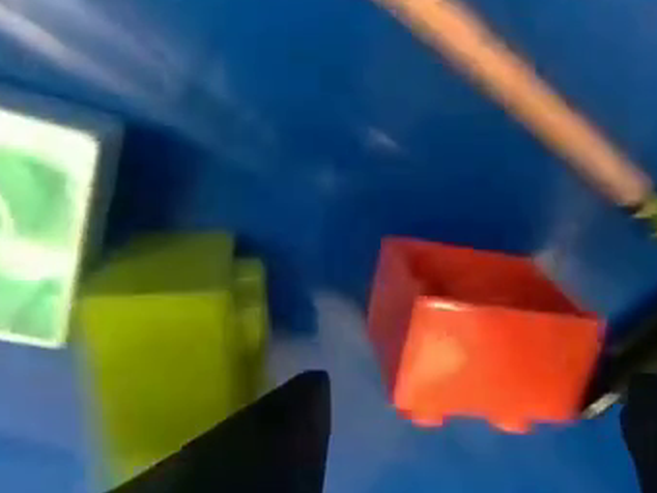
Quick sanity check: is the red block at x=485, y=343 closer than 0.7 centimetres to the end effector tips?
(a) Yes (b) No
b
